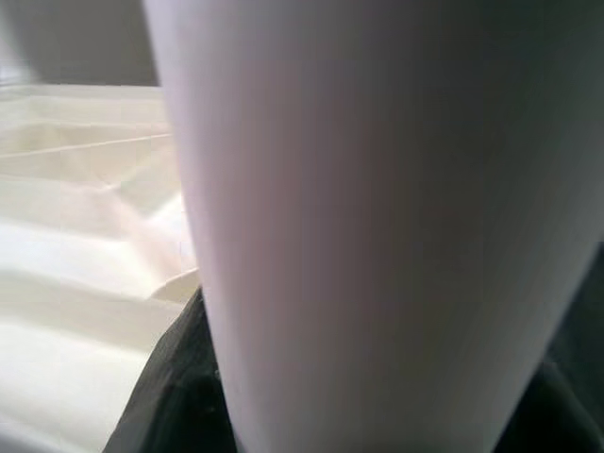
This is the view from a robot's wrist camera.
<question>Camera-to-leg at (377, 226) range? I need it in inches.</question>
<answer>Estimated at 2 inches.</answer>
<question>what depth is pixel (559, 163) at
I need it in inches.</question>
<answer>2 inches.</answer>
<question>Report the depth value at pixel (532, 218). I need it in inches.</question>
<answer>Pixel (532, 218) sits about 2 inches away.</answer>
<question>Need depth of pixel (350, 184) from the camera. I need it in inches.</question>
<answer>Approximately 2 inches.</answer>
